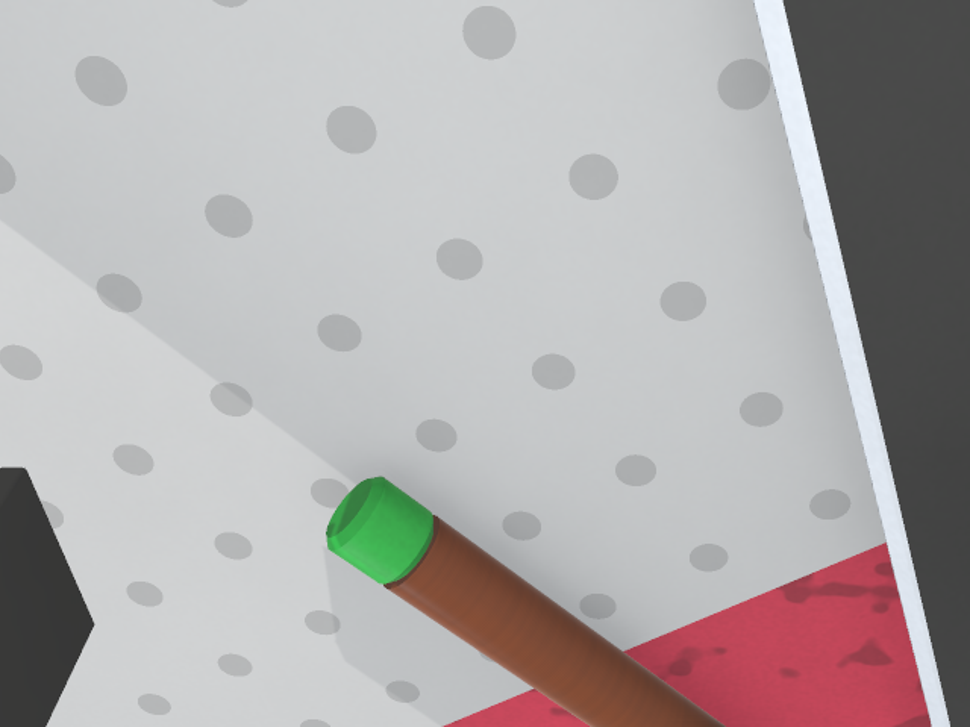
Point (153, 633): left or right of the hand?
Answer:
Point (153, 633)? left.
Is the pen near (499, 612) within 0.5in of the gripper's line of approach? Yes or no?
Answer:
no
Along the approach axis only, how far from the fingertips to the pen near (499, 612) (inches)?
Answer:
0.4in along the approach axis.
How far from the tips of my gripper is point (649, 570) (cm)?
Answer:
It's 3.0cm.
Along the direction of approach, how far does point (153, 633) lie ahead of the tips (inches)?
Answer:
Something like 0.8in.
